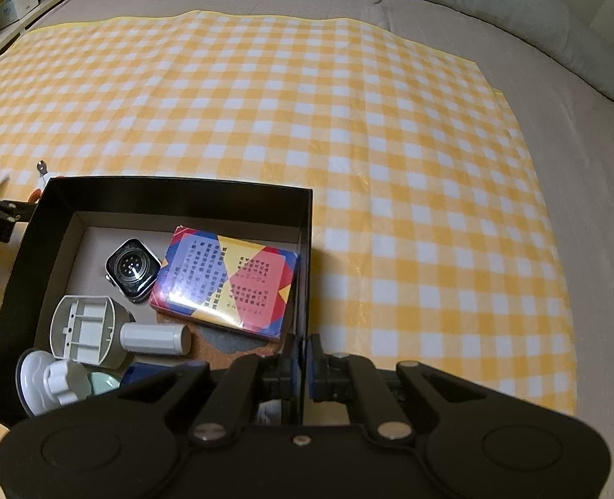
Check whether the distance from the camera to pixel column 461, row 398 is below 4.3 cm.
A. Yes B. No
B
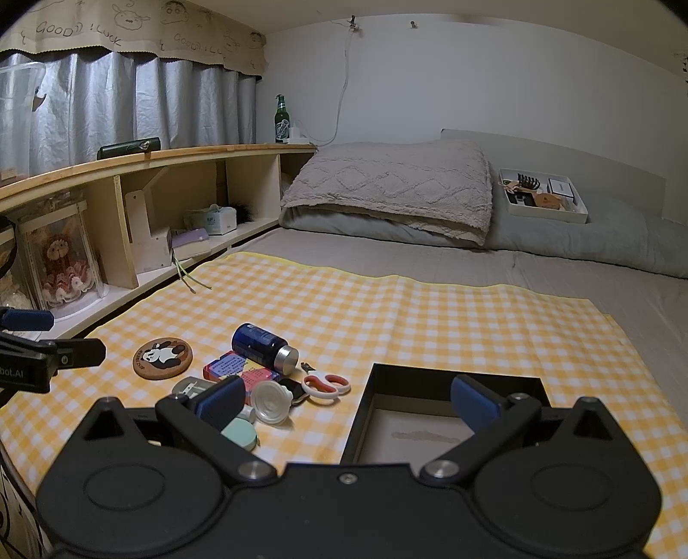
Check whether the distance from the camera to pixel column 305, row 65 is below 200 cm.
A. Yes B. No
A
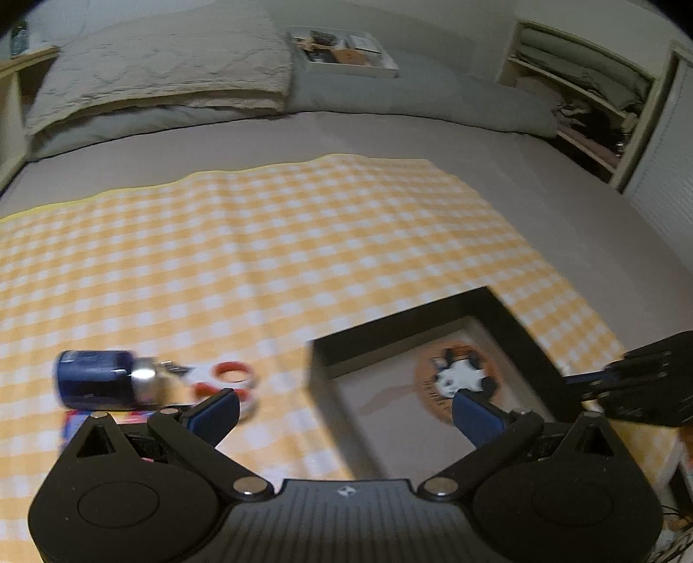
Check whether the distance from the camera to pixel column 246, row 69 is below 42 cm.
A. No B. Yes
A
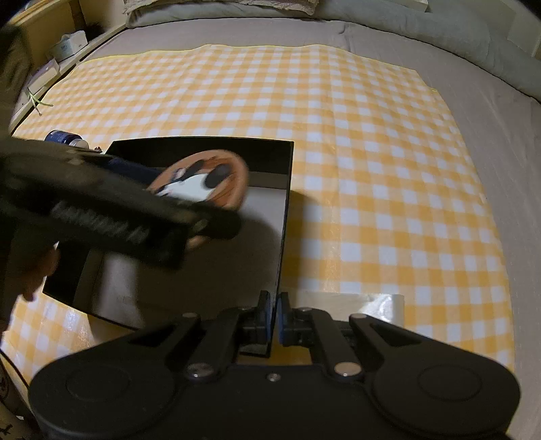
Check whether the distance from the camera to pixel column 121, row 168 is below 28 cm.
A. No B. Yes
B
